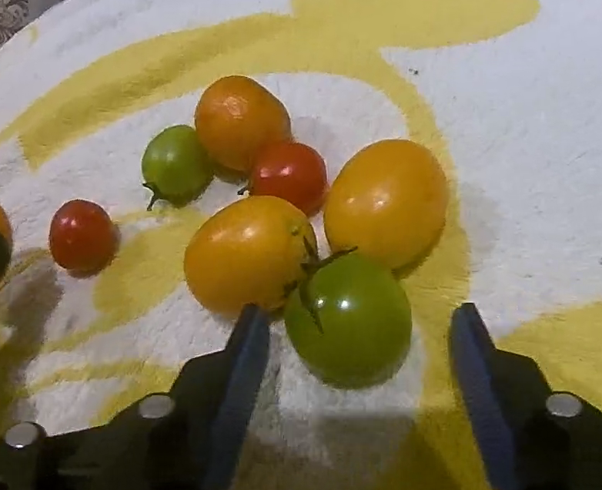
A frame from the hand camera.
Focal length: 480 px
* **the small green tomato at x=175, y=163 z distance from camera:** 17.8 cm
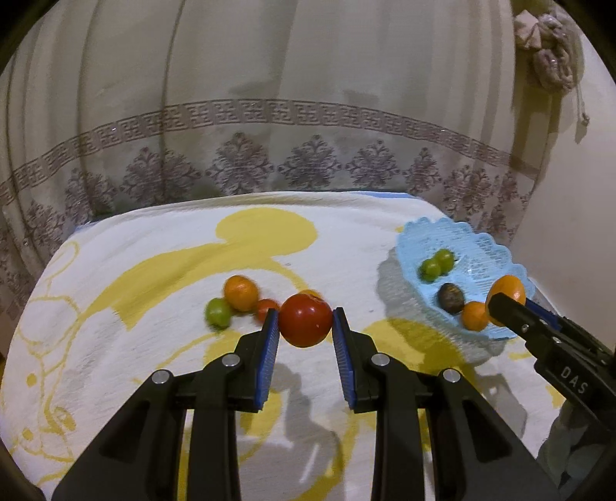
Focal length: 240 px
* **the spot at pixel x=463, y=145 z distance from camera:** 43.7 cm
